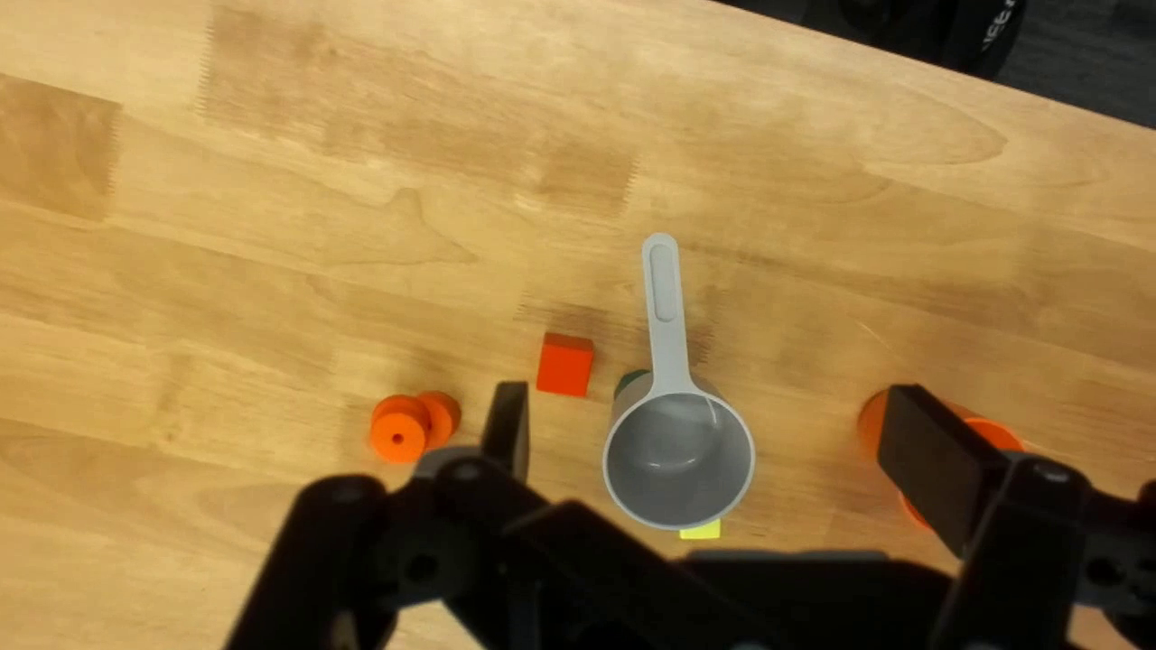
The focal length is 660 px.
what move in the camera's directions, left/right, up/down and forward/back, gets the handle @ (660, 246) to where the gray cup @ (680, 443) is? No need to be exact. 2 centimetres right, 12 centimetres down, 9 centimetres forward
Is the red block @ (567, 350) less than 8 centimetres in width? yes
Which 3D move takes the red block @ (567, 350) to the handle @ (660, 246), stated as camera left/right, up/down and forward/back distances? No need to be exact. 5 centimetres right, 6 centimetres up, 8 centimetres back
